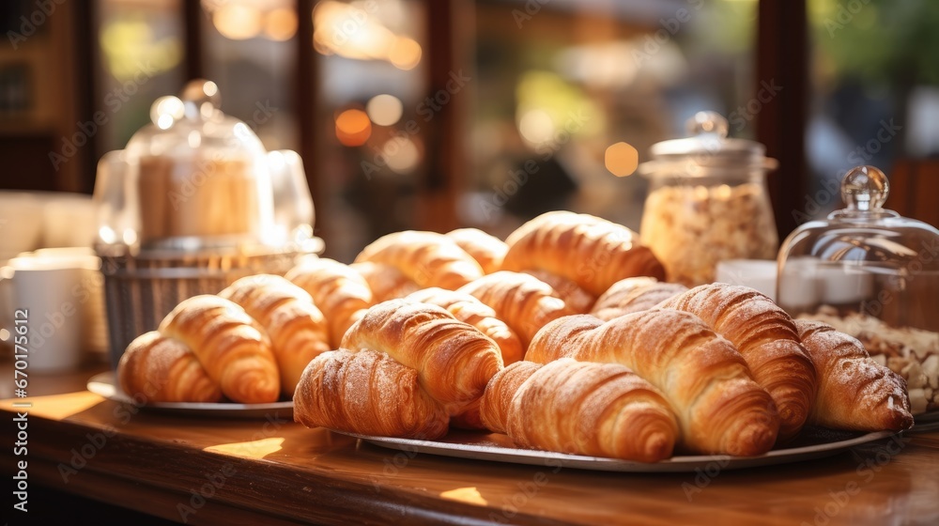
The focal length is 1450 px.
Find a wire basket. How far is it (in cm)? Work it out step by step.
Position in the image: (174, 283)
Edges: (106, 305), (309, 253)
Apparent span = √((309 - 106)² + (305 - 253)²) = 210 px
Physical span ≈ 17.7 cm
Depth = focal length · physical span / apparent span = 1450 · 17.7 / 210 = 122.2 cm
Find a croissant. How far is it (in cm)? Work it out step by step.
Position in the image: (676, 373)
Edges: (561, 318), (777, 427)
Apparent span = √((777 - 561)² + (427 - 318)²) = 242 px
Physical span ≈ 14.2 cm
Depth = focal length · physical span / apparent span = 1450 · 14.2 / 242 = 85.1 cm
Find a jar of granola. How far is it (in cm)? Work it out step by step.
Position in the image: (707, 202)
Edges: (701, 283), (713, 112)
Apparent span = √((713 - 701)² + (283 - 112)²) = 171 px
Physical span ≈ 14.4 cm
Depth = focal length · physical span / apparent span = 1450 · 14.4 / 171 = 122.1 cm
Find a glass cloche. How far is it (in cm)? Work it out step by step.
Position in the image: (192, 212)
Edges: (108, 325), (257, 139)
Apparent span = √((257 - 108)² + (325 - 139)²) = 238 px
Physical span ≈ 20.6 cm
Depth = focal length · physical span / apparent span = 1450 · 20.6 / 238 = 125.5 cm
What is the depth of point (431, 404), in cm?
94.2
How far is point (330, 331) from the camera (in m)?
1.117
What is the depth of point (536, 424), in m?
0.879
